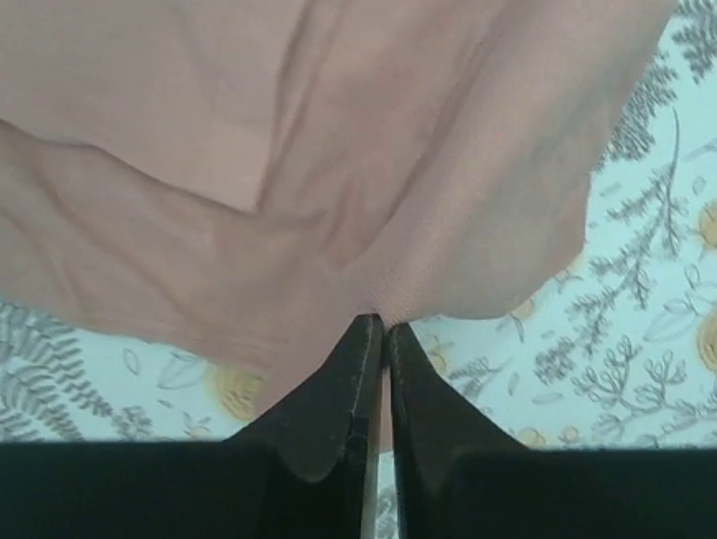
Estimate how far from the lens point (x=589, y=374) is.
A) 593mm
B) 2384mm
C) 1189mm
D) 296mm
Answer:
D
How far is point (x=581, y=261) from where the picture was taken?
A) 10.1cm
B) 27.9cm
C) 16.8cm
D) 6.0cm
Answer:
B
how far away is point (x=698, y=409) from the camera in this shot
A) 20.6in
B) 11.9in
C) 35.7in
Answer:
B
